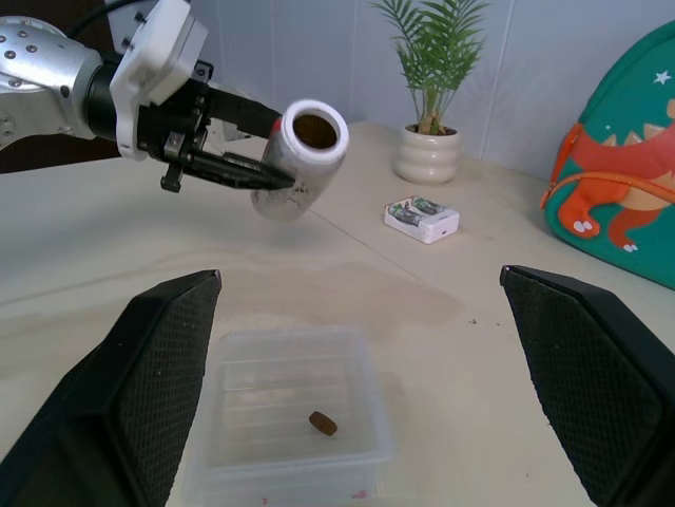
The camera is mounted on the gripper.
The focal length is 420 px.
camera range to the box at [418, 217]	0.493 m.
